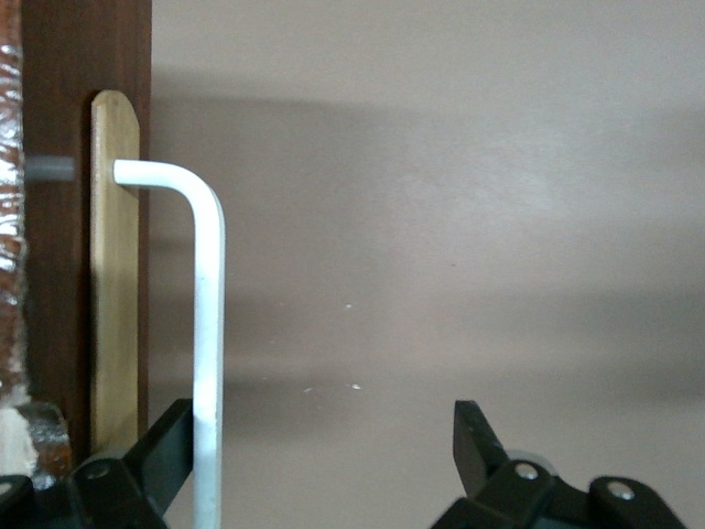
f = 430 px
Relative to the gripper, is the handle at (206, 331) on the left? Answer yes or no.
Yes.
